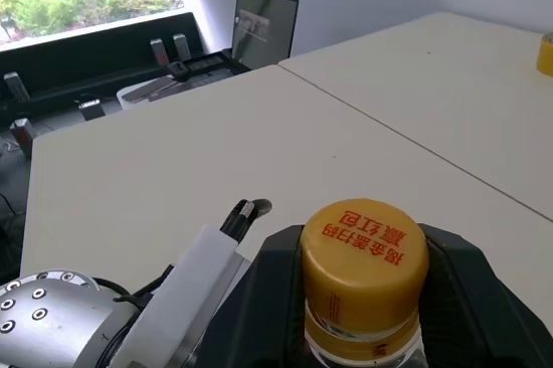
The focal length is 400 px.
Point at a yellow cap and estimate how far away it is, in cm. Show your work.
Position in the image: (365, 254)
Opposite edges: (361, 199), (370, 333)
Span in the image = √((370 - 361)² + (333 - 199)²) = 134 px
Real span ≈ 2.9 cm
Depth = focal length × real span / span in the image = 400 × 2.9 / 134 = 8.7 cm
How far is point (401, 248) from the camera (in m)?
0.081
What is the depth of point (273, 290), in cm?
6.7
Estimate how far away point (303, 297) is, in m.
0.079
